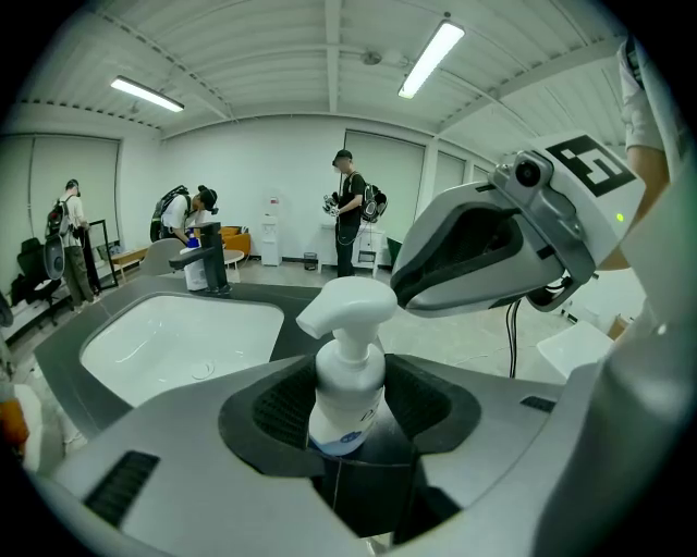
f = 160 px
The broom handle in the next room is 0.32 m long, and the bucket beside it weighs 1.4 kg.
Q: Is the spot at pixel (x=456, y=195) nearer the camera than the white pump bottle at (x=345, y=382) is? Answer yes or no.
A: no
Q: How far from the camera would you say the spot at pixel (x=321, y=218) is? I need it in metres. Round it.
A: 2.9 metres
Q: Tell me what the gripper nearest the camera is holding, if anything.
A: It is holding a white pump bottle between its dark jaws.
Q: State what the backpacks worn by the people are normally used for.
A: They are used for carrying belongings or equipment on the back.
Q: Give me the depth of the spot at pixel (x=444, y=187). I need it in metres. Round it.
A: 3.1 metres
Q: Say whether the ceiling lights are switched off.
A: No, they are on.
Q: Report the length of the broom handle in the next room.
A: 0.32 m
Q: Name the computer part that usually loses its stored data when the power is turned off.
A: RAM
